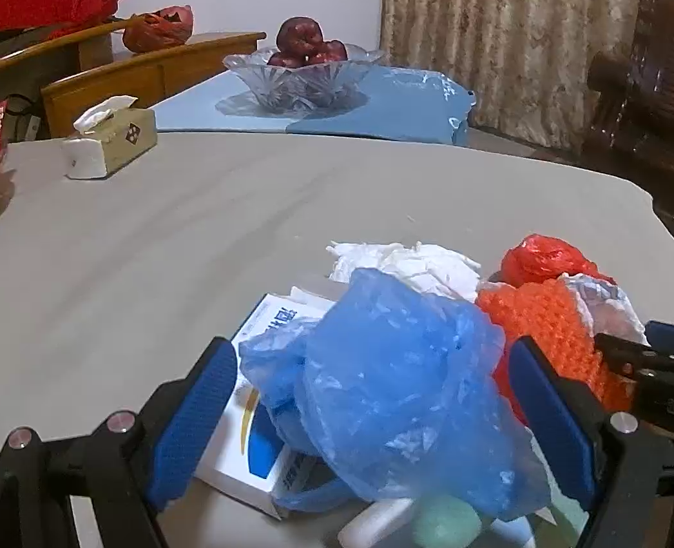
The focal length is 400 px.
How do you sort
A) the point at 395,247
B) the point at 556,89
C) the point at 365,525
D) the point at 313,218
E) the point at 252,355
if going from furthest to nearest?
the point at 556,89
the point at 313,218
the point at 395,247
the point at 252,355
the point at 365,525

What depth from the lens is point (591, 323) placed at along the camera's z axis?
0.564 ft

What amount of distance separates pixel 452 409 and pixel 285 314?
114 mm

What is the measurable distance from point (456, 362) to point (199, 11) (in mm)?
1808

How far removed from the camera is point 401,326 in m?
0.124

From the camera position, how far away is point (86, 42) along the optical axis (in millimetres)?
861

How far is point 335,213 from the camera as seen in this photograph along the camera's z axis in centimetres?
34.0

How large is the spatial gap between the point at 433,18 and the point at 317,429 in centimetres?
244.5

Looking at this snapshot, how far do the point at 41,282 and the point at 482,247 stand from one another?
1.211 feet

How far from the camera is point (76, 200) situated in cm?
38.1

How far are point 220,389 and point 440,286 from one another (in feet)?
0.521

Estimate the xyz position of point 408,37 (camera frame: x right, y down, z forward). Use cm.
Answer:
(42.0, -144.9, 210.5)

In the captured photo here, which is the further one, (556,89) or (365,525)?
(556,89)

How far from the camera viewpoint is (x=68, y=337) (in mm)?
224

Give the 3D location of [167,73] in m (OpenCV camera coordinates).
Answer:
(-0.562, -0.626, 1.074)

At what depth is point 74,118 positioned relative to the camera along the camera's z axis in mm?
912

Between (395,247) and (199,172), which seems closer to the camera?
(395,247)

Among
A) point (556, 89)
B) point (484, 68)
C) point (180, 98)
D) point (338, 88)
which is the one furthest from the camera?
point (484, 68)

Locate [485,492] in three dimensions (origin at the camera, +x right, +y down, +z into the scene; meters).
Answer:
(0.041, 0.064, 0.096)

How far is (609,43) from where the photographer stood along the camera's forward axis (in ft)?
4.364

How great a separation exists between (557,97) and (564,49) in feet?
0.897

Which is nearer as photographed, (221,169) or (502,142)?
(221,169)

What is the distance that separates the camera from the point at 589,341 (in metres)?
0.163
